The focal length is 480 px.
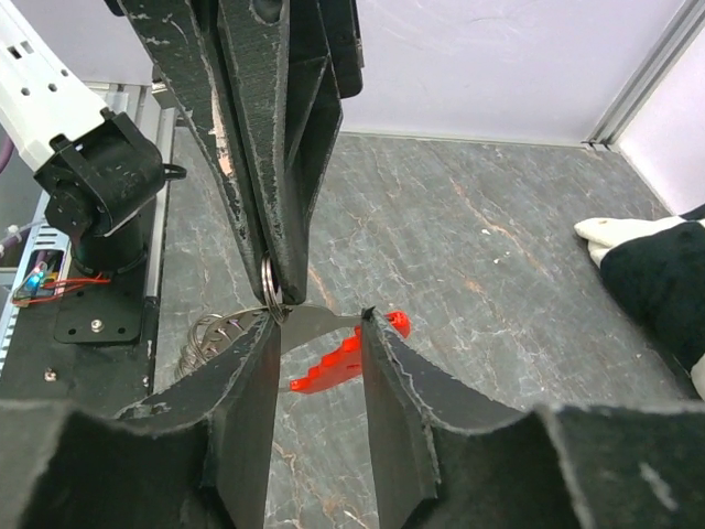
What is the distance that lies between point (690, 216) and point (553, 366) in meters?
0.240

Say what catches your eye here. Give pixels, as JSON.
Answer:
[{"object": "keyring", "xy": [270, 284]}]

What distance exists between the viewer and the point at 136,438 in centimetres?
4.2

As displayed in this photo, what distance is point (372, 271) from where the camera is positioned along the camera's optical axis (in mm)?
522

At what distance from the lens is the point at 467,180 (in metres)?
0.667

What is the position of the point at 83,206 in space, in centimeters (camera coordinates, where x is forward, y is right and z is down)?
(34.0, -20.0, -4.3)

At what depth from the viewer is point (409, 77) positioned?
0.715 m

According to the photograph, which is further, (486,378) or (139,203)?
(486,378)

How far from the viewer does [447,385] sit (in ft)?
0.290

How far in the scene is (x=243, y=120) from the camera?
124mm

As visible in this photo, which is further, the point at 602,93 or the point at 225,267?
the point at 602,93

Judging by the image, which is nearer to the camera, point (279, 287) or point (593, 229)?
point (279, 287)

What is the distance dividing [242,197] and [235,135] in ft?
0.055

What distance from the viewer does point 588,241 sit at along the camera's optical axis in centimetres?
60.6

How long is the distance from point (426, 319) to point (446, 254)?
10.2 centimetres

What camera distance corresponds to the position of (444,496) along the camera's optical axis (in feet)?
0.189

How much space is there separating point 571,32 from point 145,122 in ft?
2.010

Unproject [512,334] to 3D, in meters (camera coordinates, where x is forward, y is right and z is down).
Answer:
(0.509, 0.167, 0.073)
